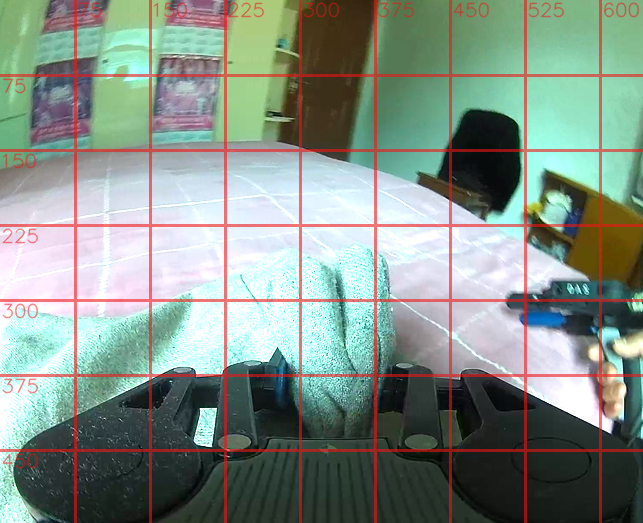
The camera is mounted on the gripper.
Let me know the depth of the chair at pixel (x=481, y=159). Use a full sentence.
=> The depth of the chair at pixel (x=481, y=159) is 1.79 m.
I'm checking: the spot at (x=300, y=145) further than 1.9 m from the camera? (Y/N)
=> Y.
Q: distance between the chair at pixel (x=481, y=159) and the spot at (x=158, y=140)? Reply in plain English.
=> Straight-line distance, the chair at pixel (x=481, y=159) to the spot at (x=158, y=140): 1.93 m.
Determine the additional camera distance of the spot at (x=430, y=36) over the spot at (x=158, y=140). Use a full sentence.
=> From the viewpoint, the spot at (x=430, y=36) is farther than the spot at (x=158, y=140) by approximately 0.56 m.
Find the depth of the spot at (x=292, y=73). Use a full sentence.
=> In this image, the depth of the spot at (x=292, y=73) is roughly 2.07 m.
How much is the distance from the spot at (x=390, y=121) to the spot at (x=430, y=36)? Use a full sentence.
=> The segment joining the spot at (x=390, y=121) and the spot at (x=430, y=36) has a length of 0.85 m.
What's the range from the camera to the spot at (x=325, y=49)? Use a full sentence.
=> The camera is separated from the spot at (x=325, y=49) by 2.11 m.
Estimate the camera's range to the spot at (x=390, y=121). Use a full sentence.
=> Looking through the camera, the spot at (x=390, y=121) is about 2.44 m away.
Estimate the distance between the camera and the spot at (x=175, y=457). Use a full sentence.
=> The range from the camera to the spot at (x=175, y=457) is 0.05 m.
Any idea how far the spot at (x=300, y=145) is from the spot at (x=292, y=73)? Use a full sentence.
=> The real-world distance between the spot at (x=300, y=145) and the spot at (x=292, y=73) is approximately 0.60 m.
